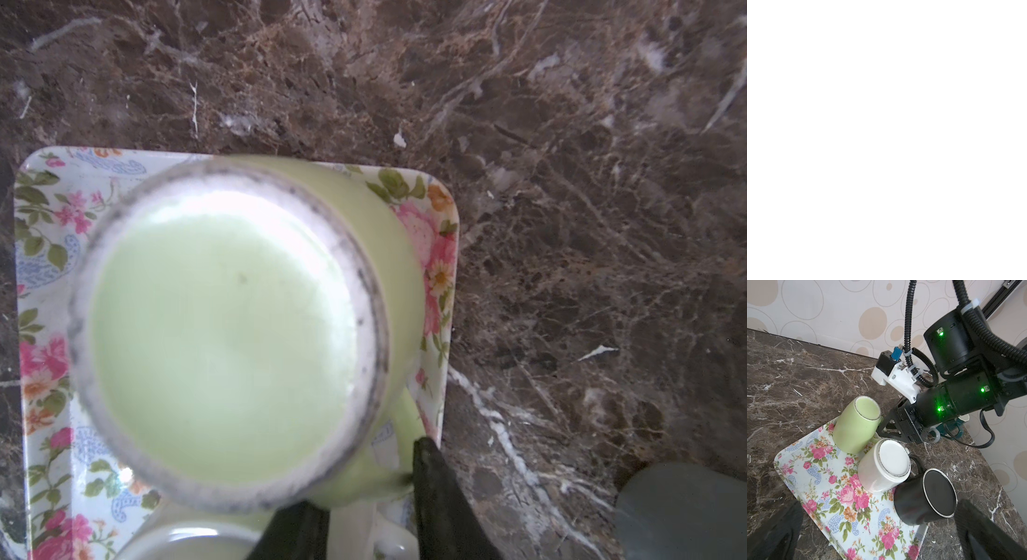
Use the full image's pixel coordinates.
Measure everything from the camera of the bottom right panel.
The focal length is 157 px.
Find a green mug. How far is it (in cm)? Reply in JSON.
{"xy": [857, 425], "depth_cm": 29.2}
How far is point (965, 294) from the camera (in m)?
0.176
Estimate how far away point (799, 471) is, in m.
0.283
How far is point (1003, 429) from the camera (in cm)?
61.2
